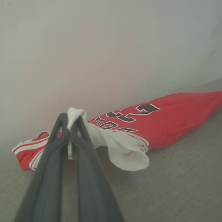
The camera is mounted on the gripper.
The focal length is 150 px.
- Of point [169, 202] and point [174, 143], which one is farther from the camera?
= point [174, 143]
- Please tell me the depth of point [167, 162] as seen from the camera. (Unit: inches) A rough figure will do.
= 9
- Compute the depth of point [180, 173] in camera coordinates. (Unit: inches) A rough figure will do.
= 9
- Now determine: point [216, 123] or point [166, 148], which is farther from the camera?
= point [216, 123]
